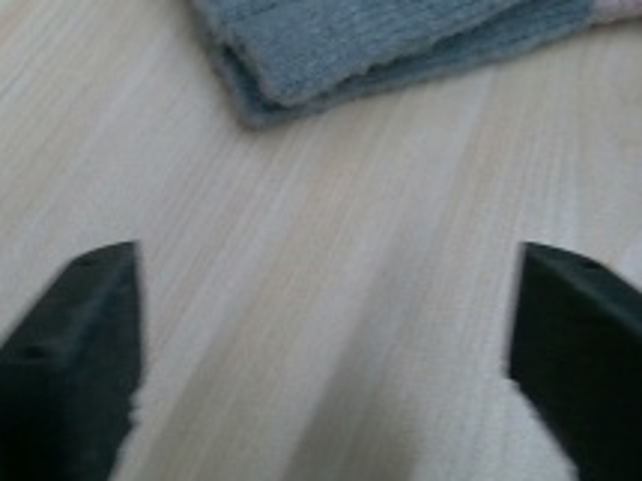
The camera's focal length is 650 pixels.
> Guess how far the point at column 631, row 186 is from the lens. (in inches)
Roughly 6.4 in from the viewpoint.
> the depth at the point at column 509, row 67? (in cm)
The point at column 509, row 67 sits about 17.4 cm away.
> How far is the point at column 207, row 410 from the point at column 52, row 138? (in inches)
~2.8 in
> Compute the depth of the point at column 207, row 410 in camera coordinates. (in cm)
Somewhere near 12.4 cm.
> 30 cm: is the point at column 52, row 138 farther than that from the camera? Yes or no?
no
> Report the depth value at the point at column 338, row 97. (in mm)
Maybe 160 mm.
